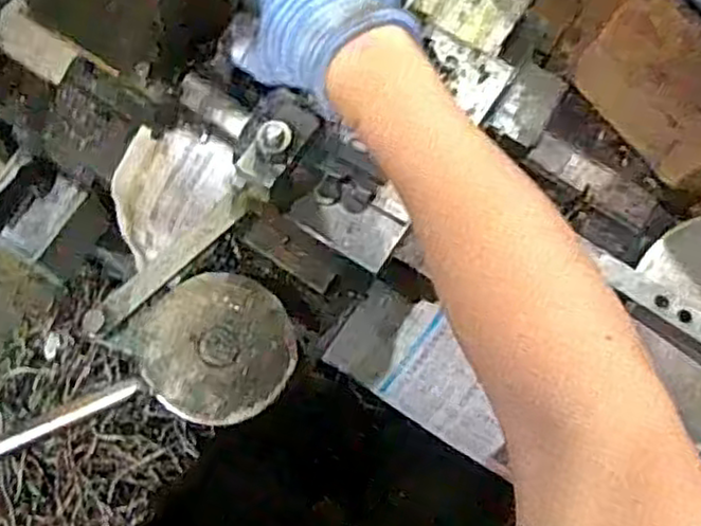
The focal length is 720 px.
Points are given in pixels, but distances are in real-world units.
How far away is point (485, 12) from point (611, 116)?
20.9cm

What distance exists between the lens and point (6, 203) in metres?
0.685

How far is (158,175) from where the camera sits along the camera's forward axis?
0.666 meters

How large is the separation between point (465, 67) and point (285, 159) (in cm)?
16.0

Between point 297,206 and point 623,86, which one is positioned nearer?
point 297,206

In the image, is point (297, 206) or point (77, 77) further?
point (77, 77)

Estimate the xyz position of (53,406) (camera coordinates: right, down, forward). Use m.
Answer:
(-0.544, 0.263, 1.244)

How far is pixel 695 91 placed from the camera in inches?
25.30

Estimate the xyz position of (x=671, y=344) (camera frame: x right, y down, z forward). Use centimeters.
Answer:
(21.5, 5.8, 52.9)

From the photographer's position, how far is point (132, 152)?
0.667m

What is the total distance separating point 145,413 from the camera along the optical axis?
1185 mm

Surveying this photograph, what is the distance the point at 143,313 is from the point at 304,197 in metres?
0.131

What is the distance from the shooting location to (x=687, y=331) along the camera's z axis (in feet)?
1.743

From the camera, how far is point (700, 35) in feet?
1.996

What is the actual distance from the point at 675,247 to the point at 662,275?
1.07 inches

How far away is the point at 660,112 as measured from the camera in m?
0.685

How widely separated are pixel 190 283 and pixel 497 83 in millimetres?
249

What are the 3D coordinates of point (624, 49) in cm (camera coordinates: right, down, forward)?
(22.8, -18.1, 67.1)

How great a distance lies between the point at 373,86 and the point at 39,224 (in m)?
0.473

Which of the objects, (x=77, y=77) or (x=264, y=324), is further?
(x=77, y=77)

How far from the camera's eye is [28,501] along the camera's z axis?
119.0 centimetres
